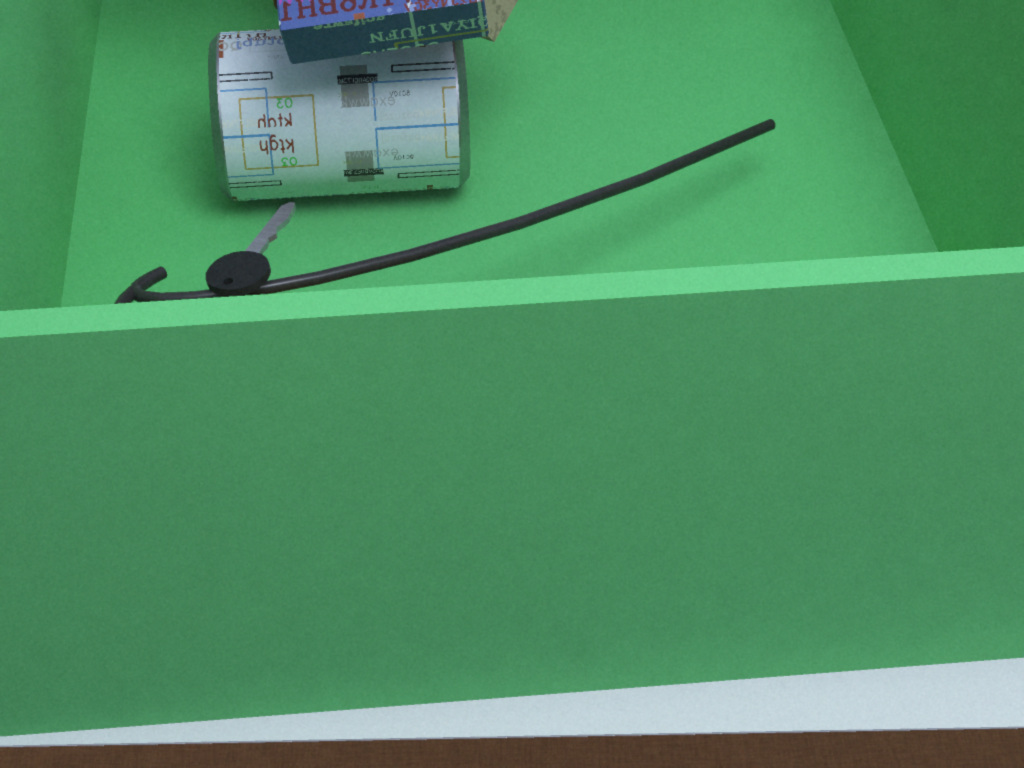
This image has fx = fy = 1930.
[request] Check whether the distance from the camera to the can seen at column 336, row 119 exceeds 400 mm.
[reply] Yep.
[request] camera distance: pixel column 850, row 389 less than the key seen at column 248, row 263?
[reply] Yep.
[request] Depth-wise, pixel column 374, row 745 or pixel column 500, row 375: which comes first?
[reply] Pixel column 500, row 375.
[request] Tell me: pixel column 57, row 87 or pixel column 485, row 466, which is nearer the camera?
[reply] Pixel column 485, row 466.
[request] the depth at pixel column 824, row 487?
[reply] 603 mm.
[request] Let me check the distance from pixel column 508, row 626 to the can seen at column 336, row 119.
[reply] 280 mm.
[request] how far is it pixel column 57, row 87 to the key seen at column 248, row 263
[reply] 174 mm.
